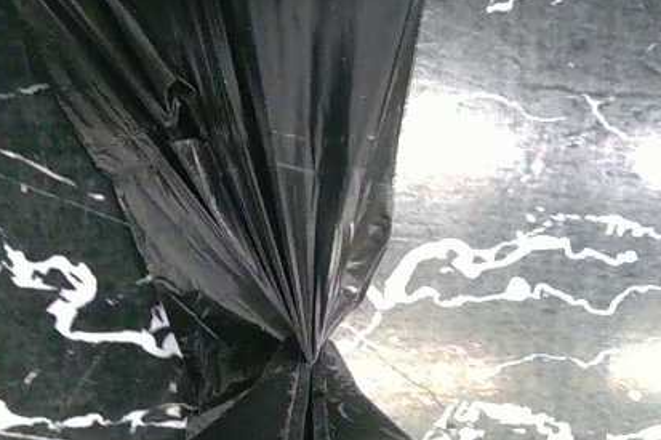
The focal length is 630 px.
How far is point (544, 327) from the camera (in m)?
0.193
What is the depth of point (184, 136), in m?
0.153
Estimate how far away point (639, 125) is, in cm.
18.5
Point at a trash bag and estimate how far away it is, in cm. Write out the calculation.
Position in the image: (224, 34)
Endpoints: (100, 166), (421, 7)
Size in the image = sqrt((421 - 100)^2 + (166 - 7)^2) = 358 px
Physical size: about 9.2 cm
Distance from the camera = focal length * physical size / size in the image = 630 * 9.2 / 358 = 16.2 cm
